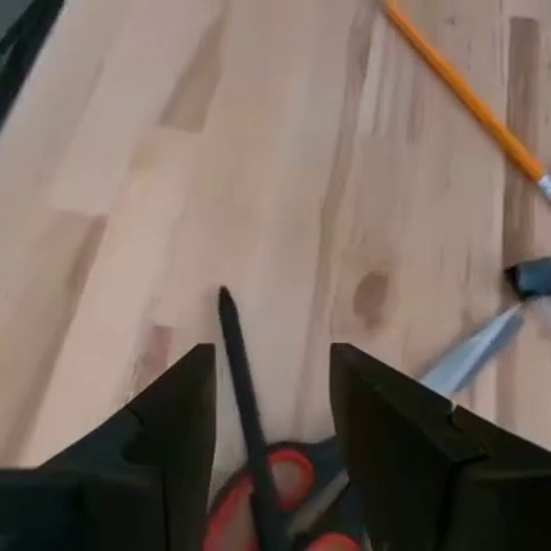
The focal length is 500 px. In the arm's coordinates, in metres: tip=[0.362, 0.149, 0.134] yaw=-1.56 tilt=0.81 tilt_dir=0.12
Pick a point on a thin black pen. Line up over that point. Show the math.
Thin black pen: at (242, 401)
Spot straight below the gripper: (290, 439)
Offset right in the picture ≈ -0.022 m
Offset up in the picture ≈ 0.017 m
Picture right, in the arm's axes = (cos(yaw), sin(yaw)) = (cos(-1.56), sin(-1.56)) = (0.011, -1.000)
Picture up, in the arm's axes = (-sin(yaw), cos(yaw)) = (1.000, 0.011)
Move = offset right · picture right + offset up · picture up = -0.022 · (0.011, -1.000) + 0.017 · (1.000, 0.011) = (0.017, 0.022) m
New position = tip + move = (0.362, 0.149) + (0.017, 0.022) = (0.379, 0.171) m
Distance to move = √(0.017² + 0.022²) = 0.028 m
Lined up already (within 0.02 m)? 0.028 ≥ 0.02, so no
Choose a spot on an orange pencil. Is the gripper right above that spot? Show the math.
Orange pencil: at (466, 100)
Spot straight below the gripper: (290, 439)
Offset right in the picture ≈ 0.116 m
Offset up in the picture ≈ 0.197 m
Picture right, in the arm's axes = (cos(yaw), sin(yaw)) = (cos(-1.56), sin(-1.56)) = (0.011, -1.000)
Picture up, in the arm's axes = (-sin(yaw), cos(yaw)) = (1.000, 0.011)
Move = offset right · picture right + offset up · picture up = 0.116 · (0.011, -1.000) + 0.197 · (1.000, 0.011) = (0.198, -0.114) m
New position = tip + move = (0.362, 0.149) + (0.198, -0.114) = (0.560, 0.035) m
Distance to move = √(0.198² + (-0.114)²) = 0.228 m
Lined up (within 0.02 m)? 0.228 ≥ 0.02, so no
